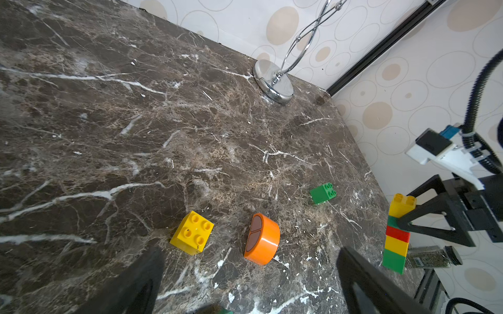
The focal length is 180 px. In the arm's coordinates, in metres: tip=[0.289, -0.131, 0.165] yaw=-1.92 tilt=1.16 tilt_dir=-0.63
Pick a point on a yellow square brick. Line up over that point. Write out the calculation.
Yellow square brick: at (192, 232)
Where the gripper would land: (177, 273)
Error right in the picture ≈ -0.002 m
Error up in the picture ≈ 0.033 m
Picture right, in the arm's axes = (cos(yaw), sin(yaw)) = (cos(-1.92), sin(-1.92)) = (-0.342, -0.940)
Picture up, in the arm's axes = (-sin(yaw), cos(yaw)) = (0.940, -0.342)
Move = error right * picture right + error up * picture up = -0.002 * (-0.342, -0.940) + 0.033 * (0.940, -0.342) = (0.032, -0.009) m
Goal = tip + move = (0.289, -0.131) + (0.032, -0.009) = (0.321, -0.140) m
Distance to move = sqrt(0.032^2 + (-0.009)^2) = 0.033 m
Lined up already (within 0.02 m)? 0.033 >= 0.02, so no
